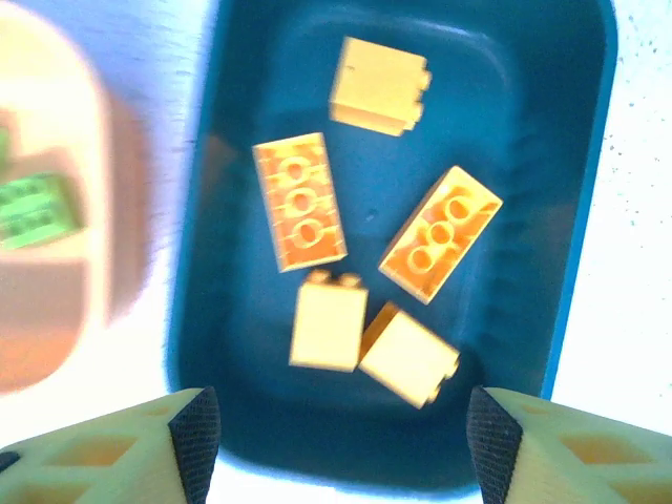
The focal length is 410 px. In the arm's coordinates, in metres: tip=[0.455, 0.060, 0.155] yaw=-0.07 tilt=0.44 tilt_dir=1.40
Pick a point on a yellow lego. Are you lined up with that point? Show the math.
Yellow lego: pixel (456, 210)
Going straight down, the gripper lands at: (332, 323)
Gap right in the picture ≈ 0.064 m
Gap up in the picture ≈ 0.056 m
Picture right, in the arm's axes = (cos(yaw), sin(yaw)) = (cos(-0.07), sin(-0.07)) = (0.998, -0.070)
Picture up, in the arm's axes = (-sin(yaw), cos(yaw)) = (0.070, 0.998)
Move = gap right × picture right + gap up × picture up = 0.064 × (0.998, -0.070) + 0.056 × (0.070, 0.998) = (0.068, 0.051) m
New position = tip + move = (0.455, 0.060) + (0.068, 0.051) = (0.523, 0.111) m
Distance to move = √(0.068² + 0.051²) = 0.085 m
Lined up (within 0.02 m)? 0.085 ≥ 0.02, so no
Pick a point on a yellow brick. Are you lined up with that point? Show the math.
Yellow brick: pixel (406, 357)
Going straight down, the gripper lands at: (332, 323)
Gap right in the picture ≈ 0.036 m
Gap up in the picture ≈ -0.018 m
Picture right, in the arm's axes = (cos(yaw), sin(yaw)) = (cos(-0.07), sin(-0.07)) = (0.998, -0.070)
Picture up, in the arm's axes = (-sin(yaw), cos(yaw)) = (0.070, 0.998)
Move = gap right × picture right + gap up × picture up = 0.036 × (0.998, -0.070) + (-0.018) × (0.070, 0.998) = (0.035, -0.020) m
New position = tip + move = (0.455, 0.060) + (0.035, -0.020) = (0.490, 0.040) m
Distance to move = √(0.035² + (-0.020)²) = 0.040 m
Lined up (within 0.02 m)? 0.040 ≥ 0.02, so no
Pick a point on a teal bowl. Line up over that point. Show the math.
Teal bowl: pixel (517, 97)
Going straight down, the gripper lands at: (332, 323)
Gap right in the picture ≈ 0.104 m
Gap up in the picture ≈ 0.120 m
Picture right, in the arm's axes = (cos(yaw), sin(yaw)) = (cos(-0.07), sin(-0.07)) = (0.998, -0.070)
Picture up, in the arm's axes = (-sin(yaw), cos(yaw)) = (0.070, 0.998)
Move = gap right × picture right + gap up × picture up = 0.104 × (0.998, -0.070) + 0.120 × (0.070, 0.998) = (0.112, 0.112) m
New position = tip + move = (0.455, 0.060) + (0.112, 0.112) = (0.567, 0.172) m
Distance to move = √(0.112² + 0.112²) = 0.158 m
Lined up before moving (within 0.02 m)? 0.158 ≥ 0.02, so no
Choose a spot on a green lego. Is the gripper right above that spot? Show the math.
Green lego: pixel (36, 212)
Going straight down, the gripper lands at: (332, 323)
Gap right in the picture ≈ -0.147 m
Gap up in the picture ≈ 0.056 m
Picture right, in the arm's axes = (cos(yaw), sin(yaw)) = (cos(-0.07), sin(-0.07)) = (0.998, -0.070)
Picture up, in the arm's axes = (-sin(yaw), cos(yaw)) = (0.070, 0.998)
Move = gap right × picture right + gap up × picture up = -0.147 × (0.998, -0.070) + 0.056 × (0.070, 0.998) = (-0.143, 0.066) m
New position = tip + move = (0.455, 0.060) + (-0.143, 0.066) = (0.312, 0.126) m
Distance to move = √((-0.143)² + 0.066²) = 0.157 m
Lined up (within 0.02 m)? 0.157 ≥ 0.02, so no
